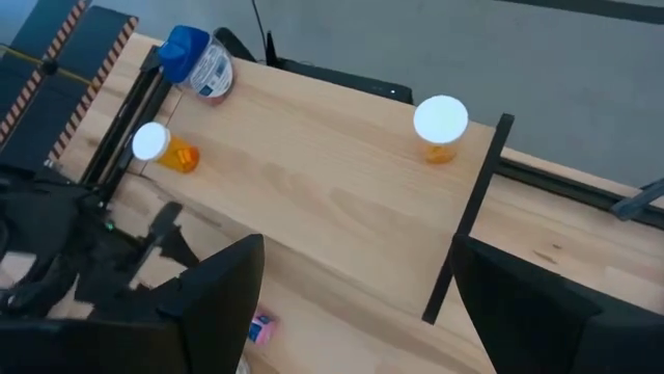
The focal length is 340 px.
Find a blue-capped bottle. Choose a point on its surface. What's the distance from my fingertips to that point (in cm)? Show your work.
Where the fingertips would meet: at (362, 246), depth ≈ 10.9 cm
Blue-capped bottle: at (194, 56), depth ≈ 37.6 cm
Ahead = object depth − fingertip depth = 37.6 − 10.9 = 26.7 cm
Right of the fingertips ≈ -16.1 cm
Down from the fingertips ≈ -16.6 cm
Straight-line distance = √(ahead² + right² + down²) = √(26.7² + (-16.1)² + (-16.6)²) = 35.3 cm
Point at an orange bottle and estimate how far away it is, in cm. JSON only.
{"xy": [158, 145], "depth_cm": 37.2}
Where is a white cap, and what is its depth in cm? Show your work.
Pixel: (441, 113)
Edge pixels: (413, 119), (468, 119)
Span in pixels = 468 − 413 = 55 px
Physical span ≈ 4.5 cm
Depth = focal length × physical span ÷ span in pixels = 340 × 4.5 ÷ 55 = 27.8 cm
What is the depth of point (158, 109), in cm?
67.8
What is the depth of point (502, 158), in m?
0.46
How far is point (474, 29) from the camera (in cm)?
143.7
